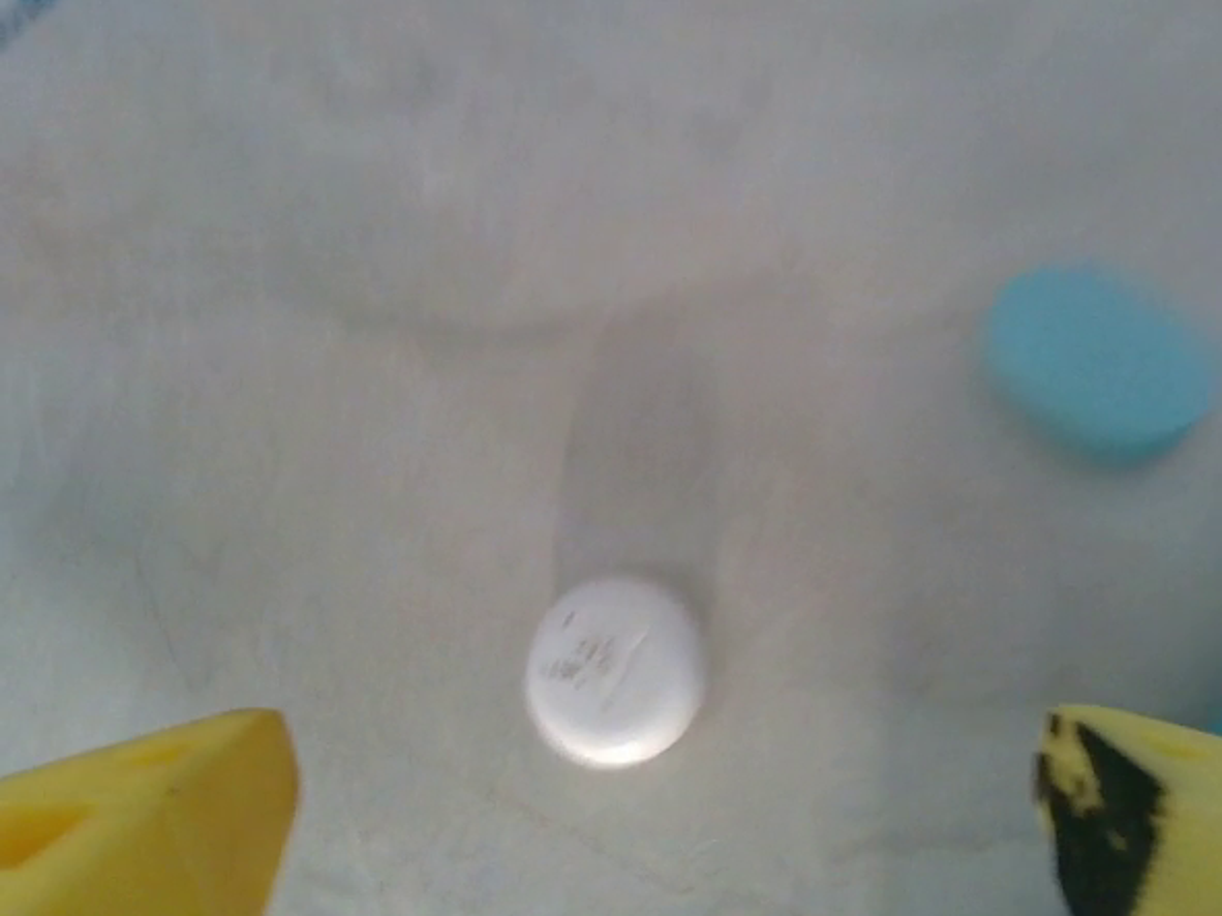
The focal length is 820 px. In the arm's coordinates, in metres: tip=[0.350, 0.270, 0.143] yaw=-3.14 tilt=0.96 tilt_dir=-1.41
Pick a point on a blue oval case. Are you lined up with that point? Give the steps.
Blue oval case: pixel (1098, 362)
Where the gripper would land if lowered vertically: (774, 816)
Error right in the image ≈ 0.094 m
Error up in the image ≈ 0.105 m
Image right, in the arm's axes = (cos(yaw), sin(yaw)) = (cos(-3.14), sin(-3.14)) = (-1.000, -0.002)
Image up, in the arm's axes = (-sin(yaw), cos(yaw)) = (0.002, -1.000)
Move = error right * image right + error up * image up = 0.094 * (-1.000, -0.002) + 0.105 * (0.002, -1.000) = (-0.094, -0.105) m
New position = tip + move = (0.350, 0.270) + (-0.094, -0.105) = (0.256, 0.165) m
Length of the move = sqrt((-0.094)^2 + (-0.105)^2) = 0.141 m
Lined up (within 0.02 m)? 0.141 >= 0.02, so no
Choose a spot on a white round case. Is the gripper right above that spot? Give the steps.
White round case: pixel (615, 673)
Where the gripper would land if lowered vertically: (774, 816)
Error right in the image ≈ -0.040 m
Error up in the image ≈ 0.036 m
Image right, in the arm's axes = (cos(yaw), sin(yaw)) = (cos(-3.14), sin(-3.14)) = (-1.000, -0.002)
Image up, in the arm's axes = (-sin(yaw), cos(yaw)) = (0.002, -1.000)
Move = error right * image right + error up * image up = -0.040 * (-1.000, -0.002) + 0.036 * (0.002, -1.000) = (0.040, -0.036) m
New position = tip + move = (0.350, 0.270) + (0.040, -0.036) = (0.390, 0.234) m
Length of the move = sqrt(0.040^2 + (-0.036)^2) = 0.054 m
Lined up (within 0.02 m)? 0.054 >= 0.02, so no
